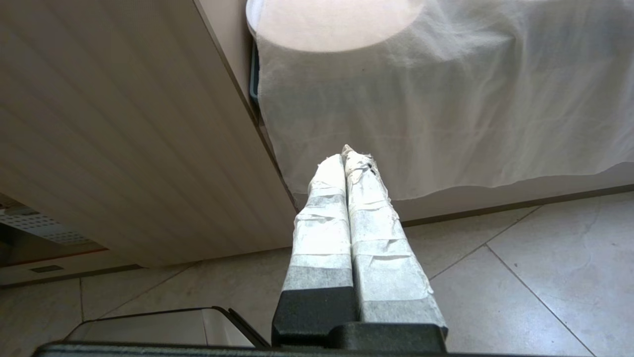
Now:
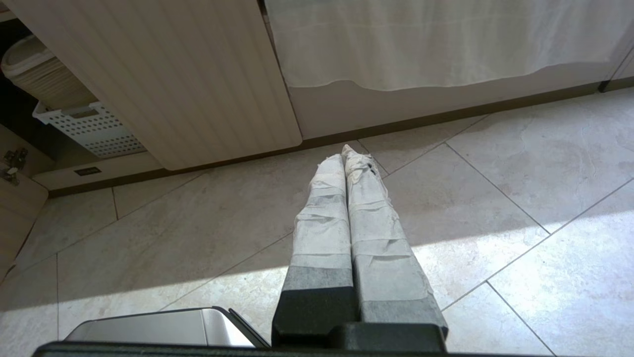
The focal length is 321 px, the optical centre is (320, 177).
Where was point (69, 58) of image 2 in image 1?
out of view
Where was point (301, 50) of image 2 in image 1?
[310, 161]
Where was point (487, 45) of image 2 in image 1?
[556, 148]
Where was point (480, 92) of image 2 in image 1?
[533, 189]
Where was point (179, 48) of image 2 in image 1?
[143, 165]
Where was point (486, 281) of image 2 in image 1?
out of view
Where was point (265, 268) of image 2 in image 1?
out of view
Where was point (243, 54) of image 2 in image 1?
[231, 168]
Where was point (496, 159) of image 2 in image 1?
[553, 274]
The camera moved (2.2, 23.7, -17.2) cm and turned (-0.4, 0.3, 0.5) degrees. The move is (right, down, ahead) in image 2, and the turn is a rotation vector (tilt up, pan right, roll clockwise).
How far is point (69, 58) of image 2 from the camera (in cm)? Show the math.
In image 1: out of view, so can't triangulate
Depth by eye ≈ 62.5 cm
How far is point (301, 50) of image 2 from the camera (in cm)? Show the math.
In image 1: (310, 161)
Lens distortion: small
Without the rotation = (310, 161) rotated by (0.4, -0.3, -0.5) degrees = (308, 159)
Disparity in y = 159 - 50 = 109 px
Pixels from centre = 159 - 177 = -18 px
Depth = (focal length * move down - pixels from centre * move ahead) / disparity = (321 * 23.7 - (-18) * (-17.2)) / 109 = (7607.7 - 309.6) / 109 = 7298.1 / 109 = 67.0 cm
